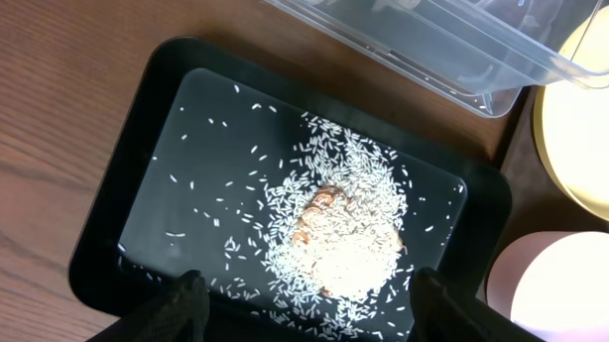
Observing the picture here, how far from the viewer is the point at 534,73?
186 mm

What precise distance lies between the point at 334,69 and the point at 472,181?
14.4cm

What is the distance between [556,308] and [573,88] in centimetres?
17.9

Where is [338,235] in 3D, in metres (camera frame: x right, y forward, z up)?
(0.027, 0.253, -0.051)

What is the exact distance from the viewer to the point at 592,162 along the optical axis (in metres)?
0.275

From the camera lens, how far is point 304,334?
0.860ft

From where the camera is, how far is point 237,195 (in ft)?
0.818

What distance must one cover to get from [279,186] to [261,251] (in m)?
0.053

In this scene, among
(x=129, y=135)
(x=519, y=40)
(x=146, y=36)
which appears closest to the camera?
(x=519, y=40)

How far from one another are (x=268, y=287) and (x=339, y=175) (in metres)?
0.106

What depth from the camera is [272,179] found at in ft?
0.824

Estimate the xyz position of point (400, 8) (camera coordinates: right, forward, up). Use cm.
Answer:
(7.2, 24.1, 12.2)

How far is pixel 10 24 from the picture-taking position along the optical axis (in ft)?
0.752

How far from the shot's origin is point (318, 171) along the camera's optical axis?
255 mm

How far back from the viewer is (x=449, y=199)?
269 mm

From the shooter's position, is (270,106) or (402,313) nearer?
(270,106)

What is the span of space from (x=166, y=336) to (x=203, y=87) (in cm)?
20.4

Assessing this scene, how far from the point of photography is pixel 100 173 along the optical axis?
0.241 metres

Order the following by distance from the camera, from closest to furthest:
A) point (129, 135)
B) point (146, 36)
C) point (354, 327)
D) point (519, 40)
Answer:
1. point (519, 40)
2. point (129, 135)
3. point (146, 36)
4. point (354, 327)

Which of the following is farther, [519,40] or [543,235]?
[543,235]

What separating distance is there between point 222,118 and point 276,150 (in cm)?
4.7

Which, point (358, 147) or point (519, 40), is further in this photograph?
point (358, 147)

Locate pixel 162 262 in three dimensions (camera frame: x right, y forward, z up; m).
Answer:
(-0.110, 0.247, -0.070)
